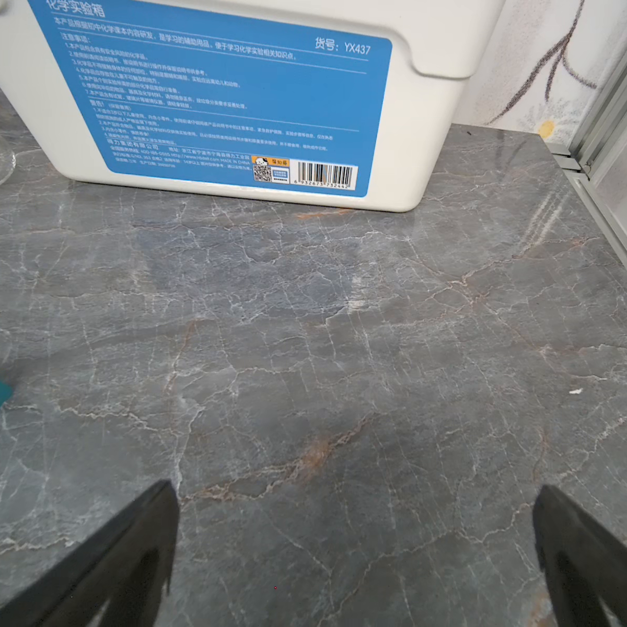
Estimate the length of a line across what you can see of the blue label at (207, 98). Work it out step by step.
Real size ≈ 18.2 cm
Edges: (64, 77), (378, 125)
Apparent size = √((378 - 64)² + (125 - 77)²) = 318 px
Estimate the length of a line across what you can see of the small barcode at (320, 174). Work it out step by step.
Real size ≈ 4.5 cm
Edges: (292, 171), (356, 178)
Apparent size = √((356 - 292)² + (178 - 171)²) = 64 px
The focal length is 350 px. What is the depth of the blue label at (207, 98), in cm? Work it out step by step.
Distance = focal length × real size / apparent size = 350 × 18.2 / 318 = 20.0 cm
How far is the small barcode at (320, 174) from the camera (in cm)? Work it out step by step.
Distance = focal length × real size / apparent size = 350 × 4.5 / 64 = 24.6 cm
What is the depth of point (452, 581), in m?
0.148
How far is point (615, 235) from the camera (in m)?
0.348
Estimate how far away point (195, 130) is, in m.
0.223
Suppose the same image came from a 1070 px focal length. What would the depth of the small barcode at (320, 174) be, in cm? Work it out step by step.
Distance = focal length × real size / apparent size = 1070 × 4.5 / 64 = 75.2 cm
